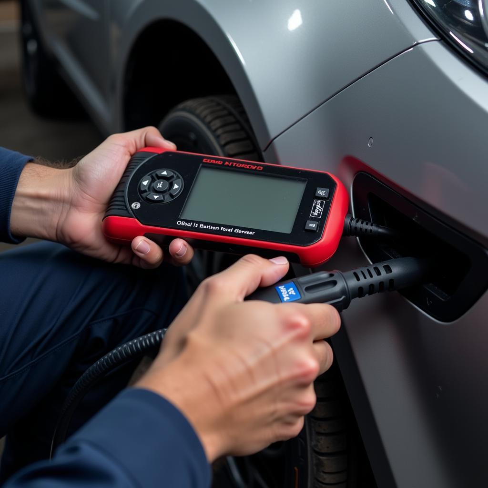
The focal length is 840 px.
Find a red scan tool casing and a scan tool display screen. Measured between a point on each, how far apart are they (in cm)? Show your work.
Red scan tool casing: pixel (220, 241), depth ≈ 67.8 cm
Scan tool display screen: pixel (244, 200), depth ≈ 69.8 cm
Gap across the image ≈ 3.9 cm
Depth gap = 69.8 - 67.8 = 2.0 cm
Distance = √(gap across the image² + depth gap²) = √(3.9² + 2.0²) = 4.4 cm
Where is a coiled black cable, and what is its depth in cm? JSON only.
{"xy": [98, 374], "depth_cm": 65.5}
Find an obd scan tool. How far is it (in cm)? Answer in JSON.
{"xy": [241, 229], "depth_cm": 67.5}
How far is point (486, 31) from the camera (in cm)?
61.8
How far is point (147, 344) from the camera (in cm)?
63.2
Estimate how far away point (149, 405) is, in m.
0.524
